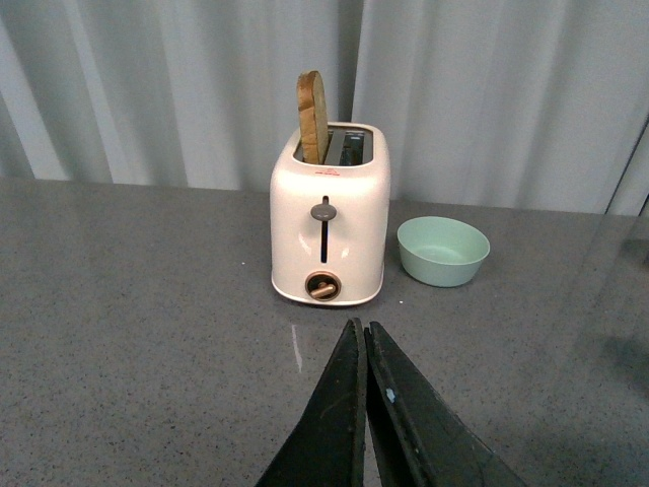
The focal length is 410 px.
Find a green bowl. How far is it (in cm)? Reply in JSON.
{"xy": [443, 252], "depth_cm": 58.6}
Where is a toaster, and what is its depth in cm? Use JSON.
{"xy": [329, 229], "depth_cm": 40.4}
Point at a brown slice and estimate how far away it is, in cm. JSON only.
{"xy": [313, 117], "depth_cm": 43.3}
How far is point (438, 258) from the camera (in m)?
0.57
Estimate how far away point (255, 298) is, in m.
0.49
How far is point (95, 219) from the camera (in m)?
0.66
